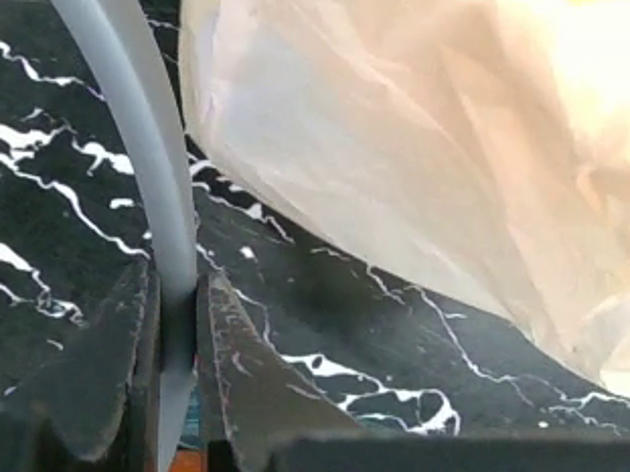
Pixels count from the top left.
From the lens, the point at (231, 128) is about twenty-eight centimetres away.
Of the point at (256, 349) and the point at (355, 142), the shallower in depth is the point at (256, 349).
The point at (90, 412) sits eight centimetres from the camera.
The point at (371, 357) has a depth from the camera of forty-one centimetres.
Measured from the camera, the point at (227, 323) is twelve centimetres away.
The point at (244, 331) lies at roughly eleven centimetres from the camera.
